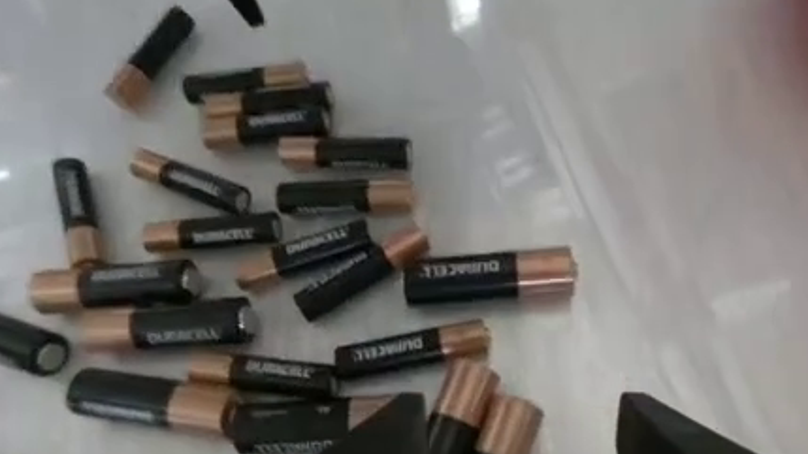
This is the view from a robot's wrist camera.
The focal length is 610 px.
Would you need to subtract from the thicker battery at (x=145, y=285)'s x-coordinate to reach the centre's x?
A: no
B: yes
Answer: A
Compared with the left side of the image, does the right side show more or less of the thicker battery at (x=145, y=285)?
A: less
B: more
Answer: A
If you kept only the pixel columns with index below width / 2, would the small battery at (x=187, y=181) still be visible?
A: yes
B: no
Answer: A
